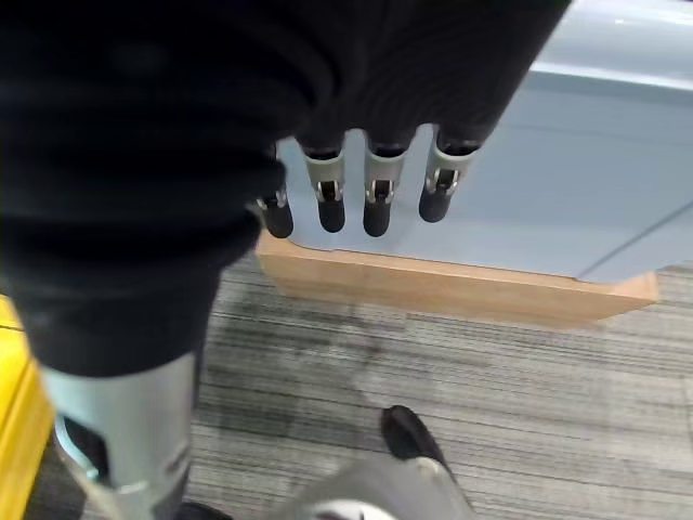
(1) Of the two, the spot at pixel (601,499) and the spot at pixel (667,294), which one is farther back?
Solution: the spot at pixel (667,294)
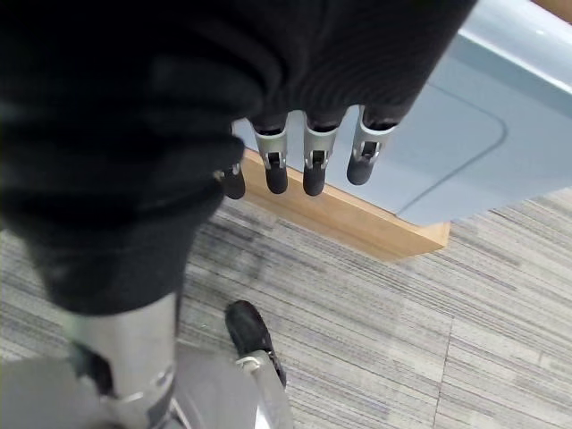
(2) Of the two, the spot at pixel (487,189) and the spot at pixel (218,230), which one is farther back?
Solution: the spot at pixel (218,230)
